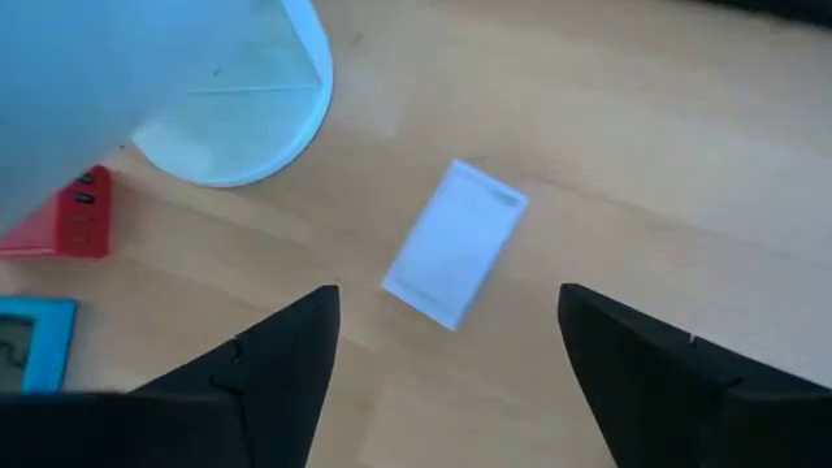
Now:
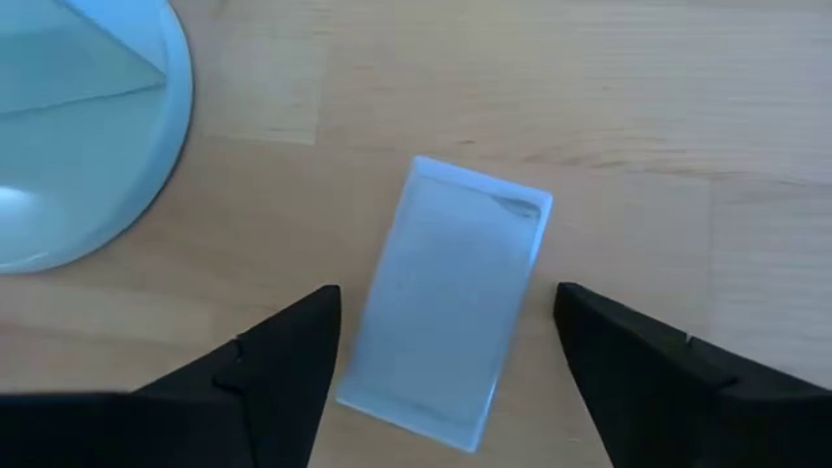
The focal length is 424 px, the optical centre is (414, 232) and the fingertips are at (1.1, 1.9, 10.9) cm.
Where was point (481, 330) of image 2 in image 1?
[472, 265]
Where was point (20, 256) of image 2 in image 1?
[215, 176]
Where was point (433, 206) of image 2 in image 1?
[459, 189]
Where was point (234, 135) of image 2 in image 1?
[351, 125]
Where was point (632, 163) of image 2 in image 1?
[582, 189]
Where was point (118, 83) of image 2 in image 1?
[294, 82]
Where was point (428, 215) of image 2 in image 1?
[455, 193]
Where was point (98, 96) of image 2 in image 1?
[282, 89]
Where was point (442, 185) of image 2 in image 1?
[464, 178]
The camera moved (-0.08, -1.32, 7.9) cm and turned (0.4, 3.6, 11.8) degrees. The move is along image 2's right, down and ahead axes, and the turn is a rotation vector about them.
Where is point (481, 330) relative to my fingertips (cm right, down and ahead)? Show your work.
In image 1: (472, 265)
Lens distortion: small
With the camera's turn undone = (472, 265) rotated by (-0.4, -3.6, -11.8) degrees = (451, 258)
Disparity in y = 258 − 330 = -72 px
Pixels from centre = 258 − 232 = 26 px
Depth = (focal length × move down − pixels from centre × move ahead) ÷ disparity = (424 × (-1.32) − 26 × 7.9) ÷ (-72) = (-559.68 − 205.4) ÷ (-72) = -765.08 ÷ (-72) = 10.6 cm
Right of the camera = (x − centre x) × depth ÷ focal length = (481 − 414) × 10.6 ÷ 424 = 1.7 cm
Down from the camera = (y − centre y) × depth ÷ focal length = (330 − 232) × 10.6 ÷ 424 = 2.4 cm
From the fingertips = (right, down, depth) − fingertips = (1.7, 2.4, 10.6) − (1.1, 1.9, 10.9) = (0.6, 0.5, -0.3) cm
Between the fingers? yes
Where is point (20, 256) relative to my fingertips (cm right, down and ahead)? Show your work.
In image 1: (215, 176)
Lens distortion: small
With the camera's turn undone = (215, 176) rotated by (-0.4, -3.6, -11.8) degrees = (174, 223)
Disparity in x = 174 − 20 = 154 px
Pixels from centre = 174 − 414 = -240 px
Depth = (focal length × move right − pixels from centre × move ahead) ÷ disparity = (424 × (-0.08) − (-240) × 7.9) ÷ 154 = (-33.92 − (-1896)) ÷ 154 = 1862.08 ÷ 154 = 12.1 cm
Right of the camera ≈ -11.4 cm
Down from the camera ≈ 0.7 cm
From the fingertips = (right, down, depth) − fingertips = (-11.4, 0.7, 12.1) − (1.1, 1.9, 10.9) = (-12.5, -1.2, 1.2) cm
Between the fingers? no
